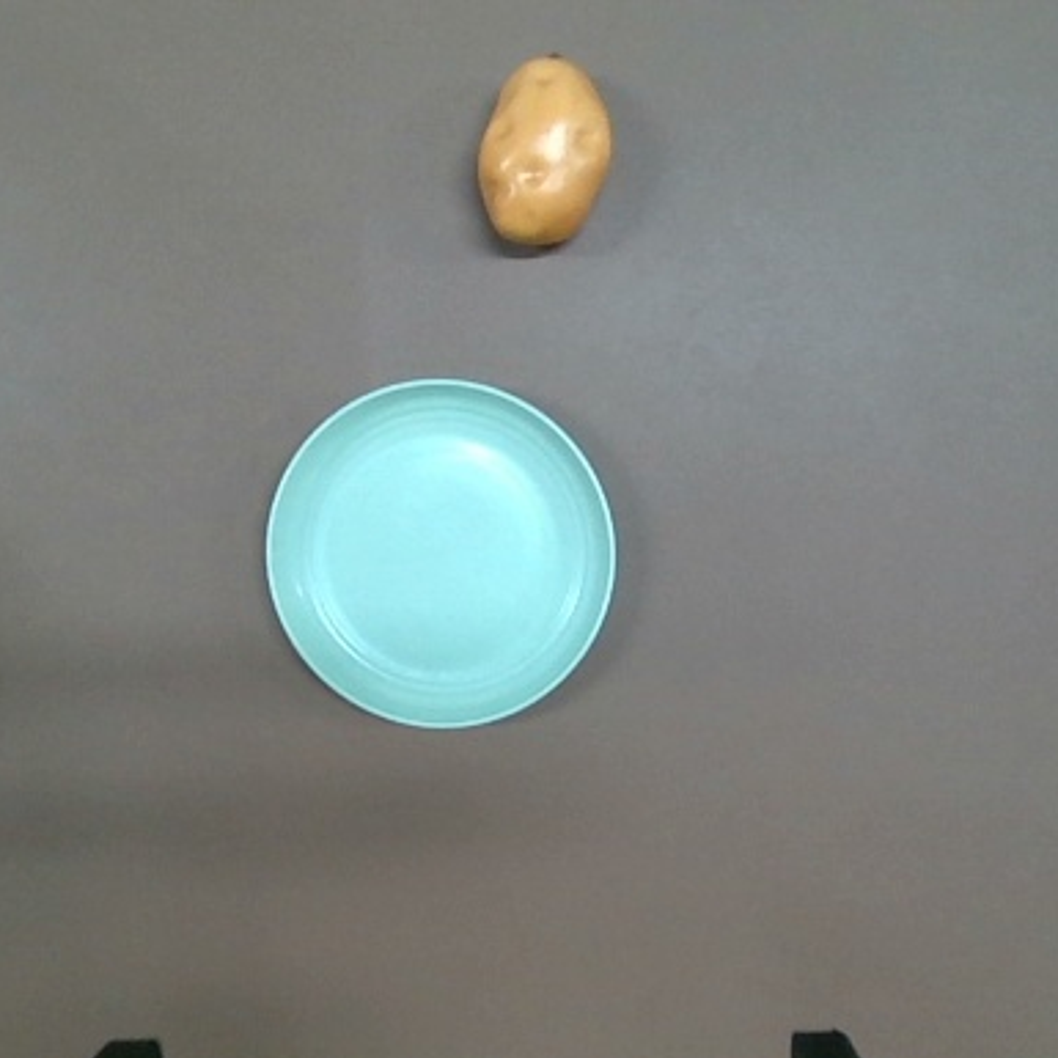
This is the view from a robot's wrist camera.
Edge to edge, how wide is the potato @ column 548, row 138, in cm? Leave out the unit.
6.5
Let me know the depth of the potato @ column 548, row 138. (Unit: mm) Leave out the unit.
535
